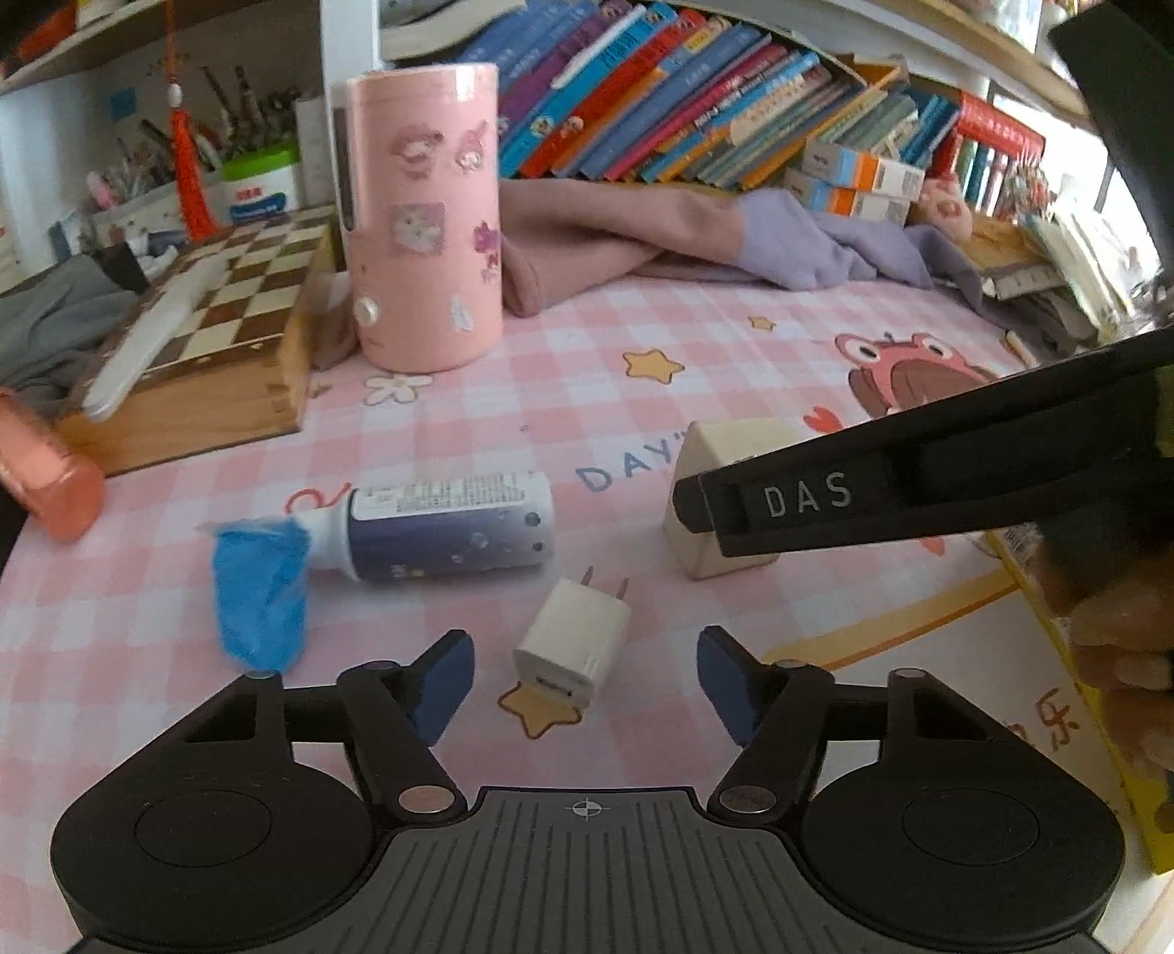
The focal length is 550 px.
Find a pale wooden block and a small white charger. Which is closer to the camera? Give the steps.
Pale wooden block: pixel (711, 445), depth ≈ 17.4 cm
Small white charger: pixel (569, 650), depth ≈ 15.1 cm
Comparison: 15.1 < 17.4
Closer: small white charger
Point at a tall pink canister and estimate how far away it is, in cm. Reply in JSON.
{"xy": [422, 127], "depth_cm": 18.9}
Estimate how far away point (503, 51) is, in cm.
34.8
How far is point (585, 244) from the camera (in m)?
0.35
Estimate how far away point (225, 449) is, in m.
0.23
